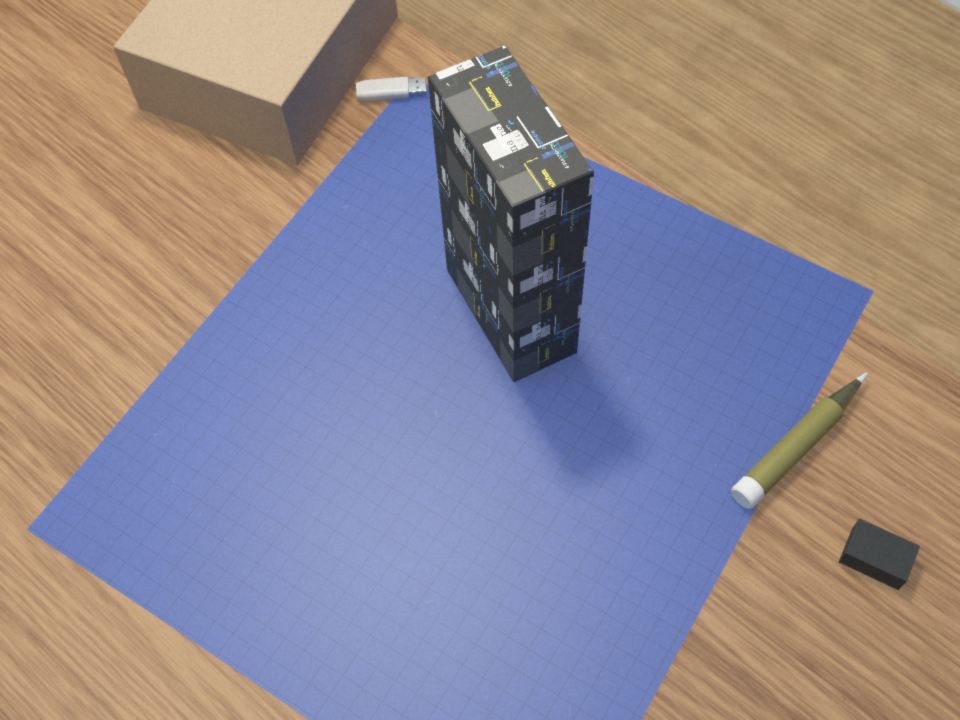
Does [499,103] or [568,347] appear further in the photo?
[568,347]

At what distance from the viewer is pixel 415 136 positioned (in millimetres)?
772

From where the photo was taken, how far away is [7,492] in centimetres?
65.5

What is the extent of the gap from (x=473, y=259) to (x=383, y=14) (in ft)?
0.842

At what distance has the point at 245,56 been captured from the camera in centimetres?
73.0

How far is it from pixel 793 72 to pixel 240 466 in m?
1.207

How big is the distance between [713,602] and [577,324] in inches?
6.79

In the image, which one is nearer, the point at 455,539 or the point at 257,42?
the point at 455,539

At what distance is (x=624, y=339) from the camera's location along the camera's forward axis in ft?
2.268

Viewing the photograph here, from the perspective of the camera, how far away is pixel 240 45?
2.411 feet

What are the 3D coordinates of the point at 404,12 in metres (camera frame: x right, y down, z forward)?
(-0.112, -0.517, 1.684)

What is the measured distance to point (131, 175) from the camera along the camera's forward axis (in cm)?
76.4

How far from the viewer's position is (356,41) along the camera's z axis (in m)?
0.777

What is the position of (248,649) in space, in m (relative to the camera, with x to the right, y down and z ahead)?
(-0.124, 0.155, 0.606)

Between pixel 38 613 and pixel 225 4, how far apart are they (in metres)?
0.404

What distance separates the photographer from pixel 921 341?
139.1cm

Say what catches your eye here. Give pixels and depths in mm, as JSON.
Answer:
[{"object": "marker", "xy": [794, 445], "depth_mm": 637}, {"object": "block", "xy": [879, 554], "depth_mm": 606}]

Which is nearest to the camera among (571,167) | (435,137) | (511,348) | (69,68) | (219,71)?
(571,167)
